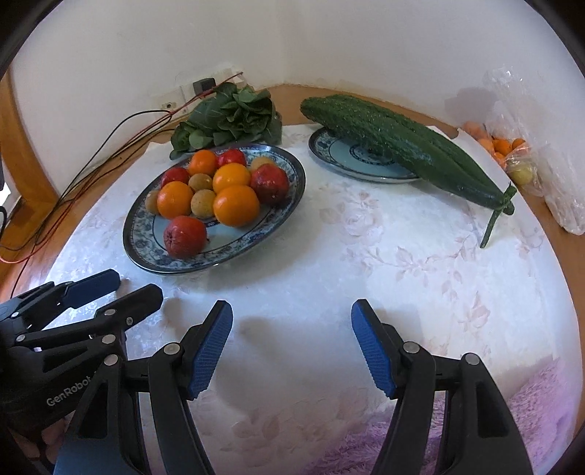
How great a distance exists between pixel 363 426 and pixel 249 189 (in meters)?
0.166

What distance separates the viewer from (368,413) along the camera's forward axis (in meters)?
0.086

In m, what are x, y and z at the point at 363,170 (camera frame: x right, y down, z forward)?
(0.071, -0.075, 0.208)

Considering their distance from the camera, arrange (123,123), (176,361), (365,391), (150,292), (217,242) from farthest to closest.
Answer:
(123,123), (217,242), (150,292), (365,391), (176,361)

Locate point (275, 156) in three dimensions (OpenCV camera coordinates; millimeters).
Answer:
(-17, -92, 219)

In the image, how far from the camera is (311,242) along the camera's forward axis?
0.160 metres

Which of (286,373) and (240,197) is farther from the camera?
(240,197)

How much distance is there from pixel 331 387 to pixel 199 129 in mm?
309

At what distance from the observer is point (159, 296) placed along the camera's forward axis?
0.129 meters

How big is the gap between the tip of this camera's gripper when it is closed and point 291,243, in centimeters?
4.9

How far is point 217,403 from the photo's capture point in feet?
0.314

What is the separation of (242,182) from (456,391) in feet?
0.613

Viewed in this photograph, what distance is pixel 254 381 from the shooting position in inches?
4.08

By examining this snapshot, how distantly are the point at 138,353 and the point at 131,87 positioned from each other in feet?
1.906

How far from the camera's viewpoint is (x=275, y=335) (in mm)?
120

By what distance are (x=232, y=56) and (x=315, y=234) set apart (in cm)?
62.7

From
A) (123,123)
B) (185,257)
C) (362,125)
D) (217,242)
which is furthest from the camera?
(123,123)

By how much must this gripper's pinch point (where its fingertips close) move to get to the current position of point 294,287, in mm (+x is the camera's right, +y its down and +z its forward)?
(0, -10, 10)

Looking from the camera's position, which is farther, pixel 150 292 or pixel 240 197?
pixel 240 197

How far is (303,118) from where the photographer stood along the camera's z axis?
0.339 metres

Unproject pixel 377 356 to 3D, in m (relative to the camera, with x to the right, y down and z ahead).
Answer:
(0.034, 0.044, 0.076)

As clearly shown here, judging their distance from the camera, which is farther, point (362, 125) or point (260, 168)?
point (362, 125)

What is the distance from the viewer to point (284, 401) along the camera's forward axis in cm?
9.6

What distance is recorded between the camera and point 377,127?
0.181 m

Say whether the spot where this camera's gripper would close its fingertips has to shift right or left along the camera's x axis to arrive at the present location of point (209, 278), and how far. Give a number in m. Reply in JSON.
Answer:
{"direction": "left", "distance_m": 0.059}

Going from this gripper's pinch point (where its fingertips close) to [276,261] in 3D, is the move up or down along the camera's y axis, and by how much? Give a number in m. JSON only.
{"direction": "up", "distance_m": 0.026}

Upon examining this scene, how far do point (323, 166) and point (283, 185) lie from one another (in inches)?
3.11
